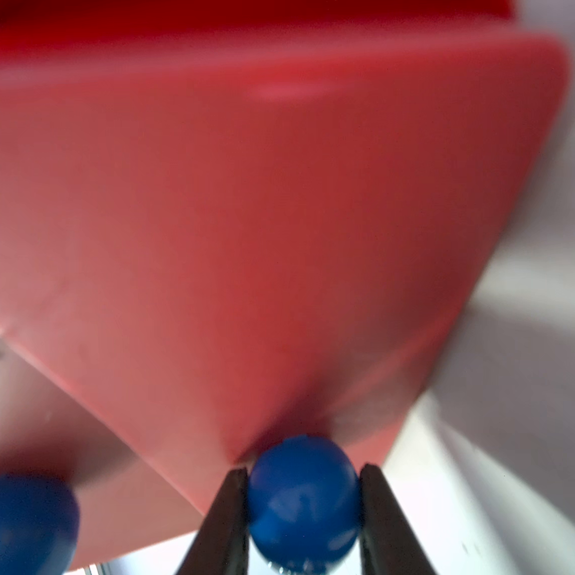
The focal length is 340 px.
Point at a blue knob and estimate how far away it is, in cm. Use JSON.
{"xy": [303, 508], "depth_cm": 7.2}
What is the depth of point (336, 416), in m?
0.09
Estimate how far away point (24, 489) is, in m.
0.09
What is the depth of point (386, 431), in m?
0.11
